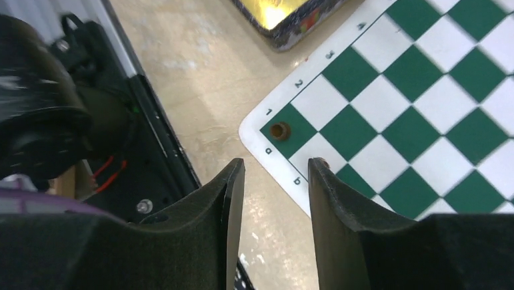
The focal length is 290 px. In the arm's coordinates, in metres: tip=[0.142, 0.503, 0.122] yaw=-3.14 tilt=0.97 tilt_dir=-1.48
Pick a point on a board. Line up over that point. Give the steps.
Board: pixel (418, 99)
Spot straight below the gripper: (294, 159)
Gap right in the image: about 0.108 m
Gap up in the image: about 0.051 m
Image right, in the arm's axes = (cos(yaw), sin(yaw)) = (cos(-3.14), sin(-3.14)) = (-1.000, -0.002)
Image up, in the arm's axes = (-sin(yaw), cos(yaw)) = (0.002, -1.000)
Move = gap right * image right + gap up * image up = 0.108 * (-1.000, -0.002) + 0.051 * (0.002, -1.000) = (-0.108, -0.051) m
Goal = tip + move = (0.142, 0.503) + (-0.108, -0.051) = (0.034, 0.452) m
Distance to move = sqrt((-0.108)^2 + (-0.051)^2) = 0.119 m
Lined up to begin with (within 0.02 m)? 0.119 >= 0.02, so no
